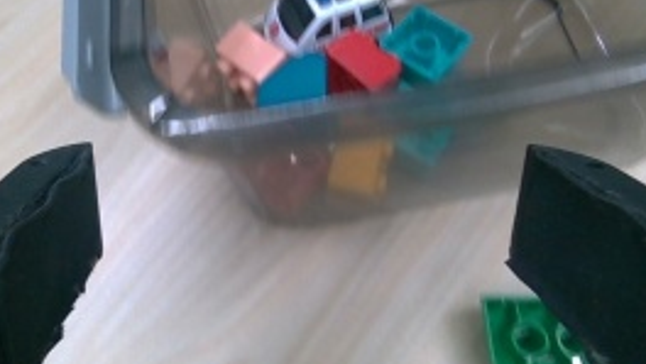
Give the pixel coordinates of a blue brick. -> (297, 79)
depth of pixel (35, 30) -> approximately 30.0cm
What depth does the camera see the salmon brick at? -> approximately 24.8cm
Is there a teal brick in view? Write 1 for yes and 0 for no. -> 1
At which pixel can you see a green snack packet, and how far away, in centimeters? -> The camera can't see the green snack packet from here.
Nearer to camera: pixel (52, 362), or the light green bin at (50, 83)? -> I can't see the light green bin here.
